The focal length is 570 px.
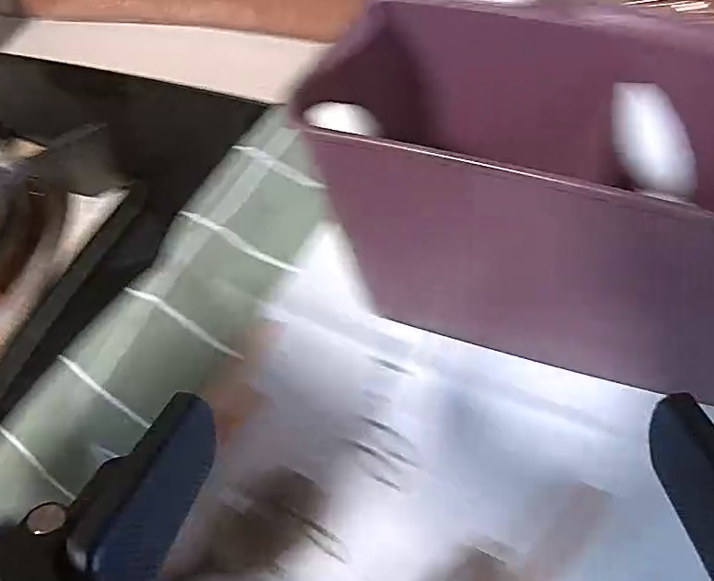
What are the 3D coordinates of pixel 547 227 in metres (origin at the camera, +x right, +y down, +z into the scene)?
(0.049, -0.016, 0.139)

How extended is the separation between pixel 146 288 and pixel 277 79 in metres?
0.168

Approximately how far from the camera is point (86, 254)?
281 mm

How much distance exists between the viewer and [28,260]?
291 millimetres

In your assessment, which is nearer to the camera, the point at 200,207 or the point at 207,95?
the point at 200,207

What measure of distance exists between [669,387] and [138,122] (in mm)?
344

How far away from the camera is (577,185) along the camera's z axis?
0.124 meters

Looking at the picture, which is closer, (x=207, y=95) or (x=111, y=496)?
(x=111, y=496)

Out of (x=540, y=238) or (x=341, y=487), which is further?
(x=341, y=487)

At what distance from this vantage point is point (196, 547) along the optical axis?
197 mm

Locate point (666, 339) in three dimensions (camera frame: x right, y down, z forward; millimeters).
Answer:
(97, 17, 160)

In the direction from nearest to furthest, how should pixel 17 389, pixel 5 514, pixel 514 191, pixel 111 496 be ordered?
pixel 111 496 < pixel 514 191 < pixel 5 514 < pixel 17 389

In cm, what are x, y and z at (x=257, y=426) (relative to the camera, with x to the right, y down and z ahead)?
(-4.0, 5.4, 22.0)

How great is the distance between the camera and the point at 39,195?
0.319 meters

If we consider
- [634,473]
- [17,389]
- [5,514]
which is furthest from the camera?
[17,389]

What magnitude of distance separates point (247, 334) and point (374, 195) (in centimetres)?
10.4

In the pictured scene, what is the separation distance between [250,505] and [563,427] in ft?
0.395

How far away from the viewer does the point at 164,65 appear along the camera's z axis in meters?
0.389

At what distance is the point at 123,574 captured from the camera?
0.243 ft

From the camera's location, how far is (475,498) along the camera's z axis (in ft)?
0.619

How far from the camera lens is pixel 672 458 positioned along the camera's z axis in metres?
0.088

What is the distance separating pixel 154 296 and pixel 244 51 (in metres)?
0.214

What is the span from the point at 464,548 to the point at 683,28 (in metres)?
0.193
